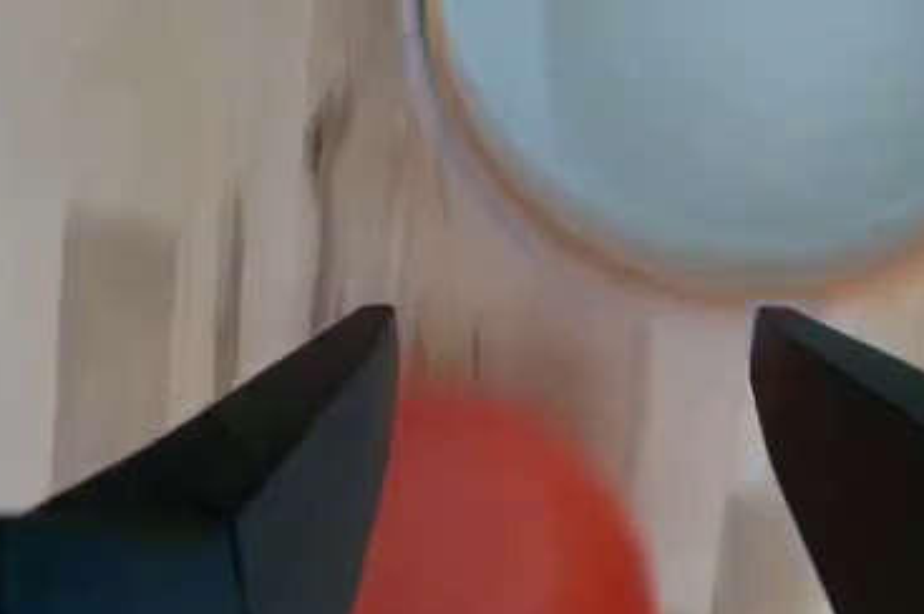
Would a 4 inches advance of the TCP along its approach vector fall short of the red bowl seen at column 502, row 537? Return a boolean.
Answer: true
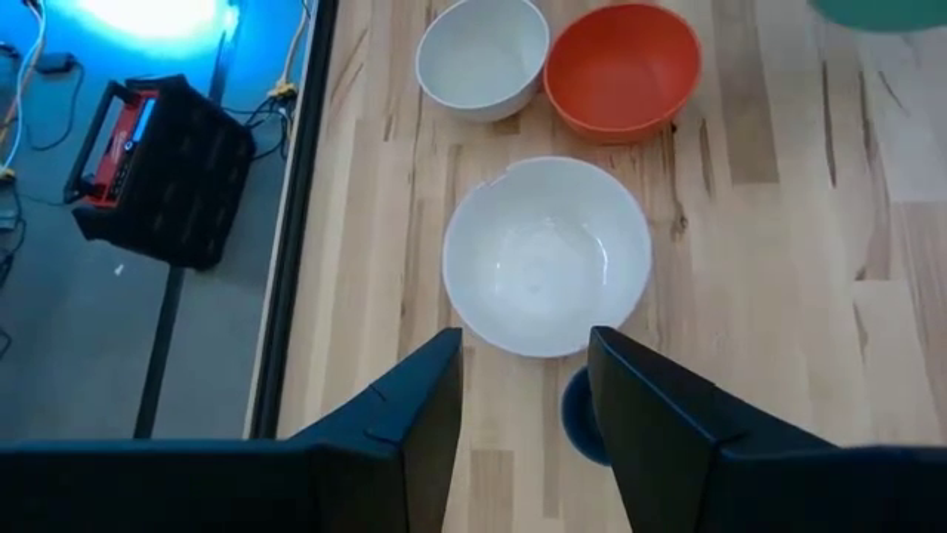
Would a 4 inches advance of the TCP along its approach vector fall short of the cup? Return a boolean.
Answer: true
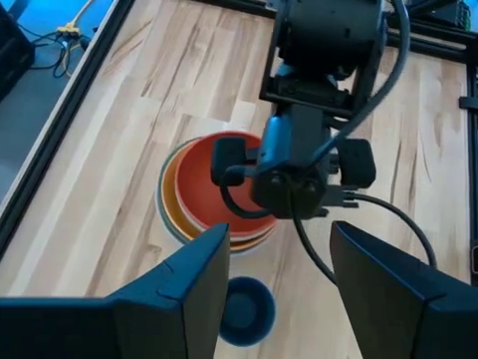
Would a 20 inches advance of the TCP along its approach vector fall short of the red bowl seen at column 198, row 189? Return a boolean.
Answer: false
